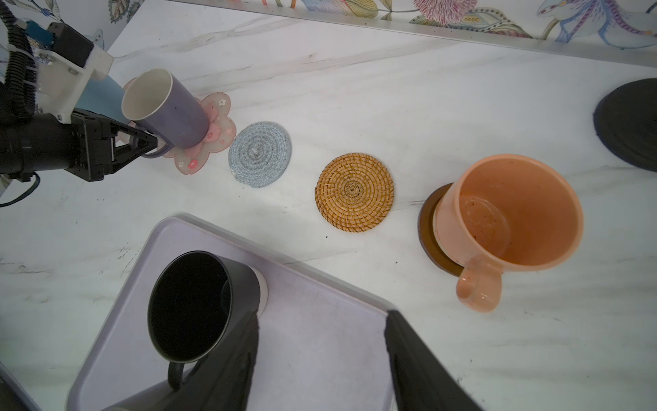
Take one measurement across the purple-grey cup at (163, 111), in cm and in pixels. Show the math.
Real size ≈ 8.5 cm
Edges: (139, 125), (193, 96)
Size in the image = sqrt((193 - 139)^2 + (125 - 96)^2) = 61 px
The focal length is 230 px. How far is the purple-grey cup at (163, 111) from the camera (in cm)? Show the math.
Distance from the camera = focal length * real size / size in the image = 230 * 8.5 / 61 = 32.0 cm
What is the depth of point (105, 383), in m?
0.307
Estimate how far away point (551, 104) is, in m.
0.307
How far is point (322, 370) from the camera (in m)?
0.264
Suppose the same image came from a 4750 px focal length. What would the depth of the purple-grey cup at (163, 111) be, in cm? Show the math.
Distance from the camera = focal length * real size / size in the image = 4750 * 8.5 / 61 = 661.9 cm
